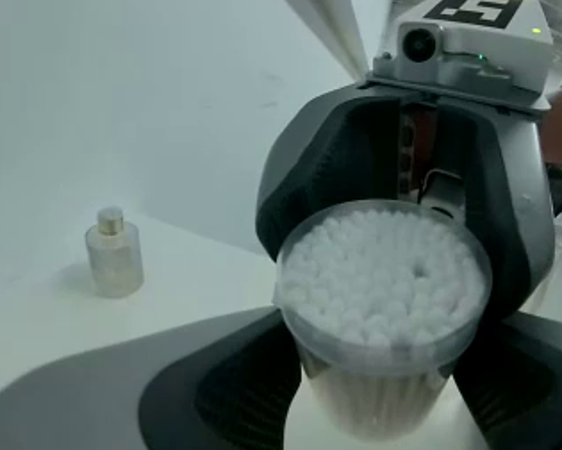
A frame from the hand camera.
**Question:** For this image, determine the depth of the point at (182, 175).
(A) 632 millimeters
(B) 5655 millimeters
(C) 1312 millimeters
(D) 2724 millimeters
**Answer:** A

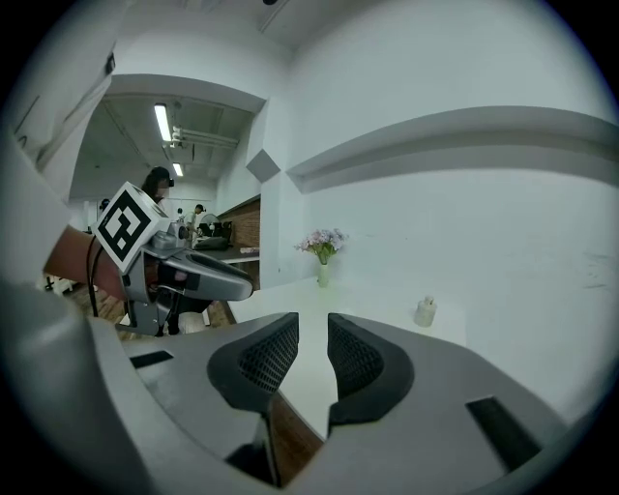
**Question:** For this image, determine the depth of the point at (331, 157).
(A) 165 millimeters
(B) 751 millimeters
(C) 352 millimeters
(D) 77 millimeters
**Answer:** B

